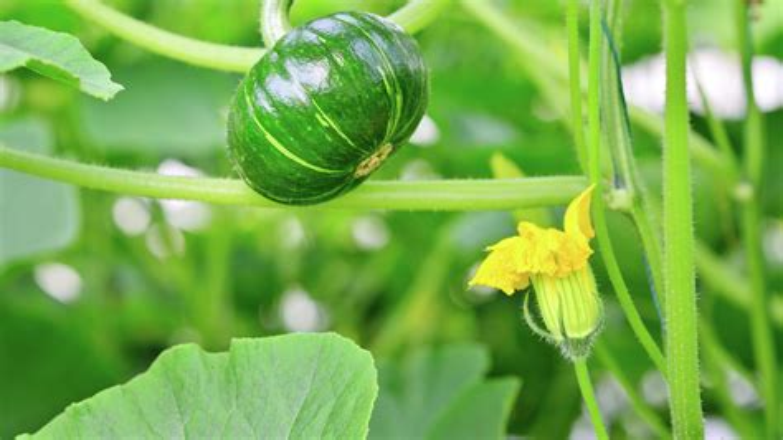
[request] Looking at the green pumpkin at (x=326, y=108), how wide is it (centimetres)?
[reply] approximately 11.5 centimetres
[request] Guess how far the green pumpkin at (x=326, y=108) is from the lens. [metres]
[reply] approximately 1.047 metres
